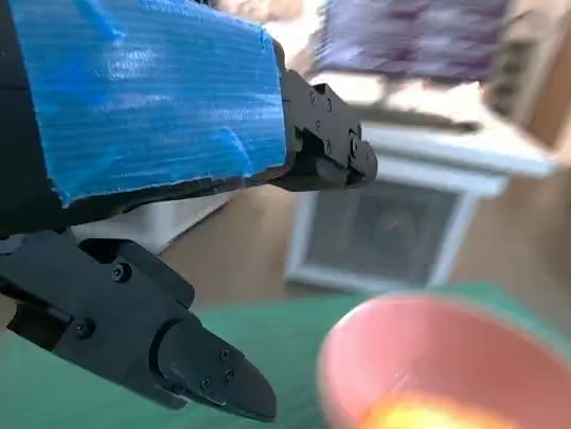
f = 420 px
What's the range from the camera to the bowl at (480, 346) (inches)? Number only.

12.2

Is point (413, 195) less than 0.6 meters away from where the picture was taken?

nope

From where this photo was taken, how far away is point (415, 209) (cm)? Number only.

125.6

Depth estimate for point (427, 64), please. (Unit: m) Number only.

1.206

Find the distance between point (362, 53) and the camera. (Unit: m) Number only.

1.214

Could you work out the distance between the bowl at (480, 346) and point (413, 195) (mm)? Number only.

964

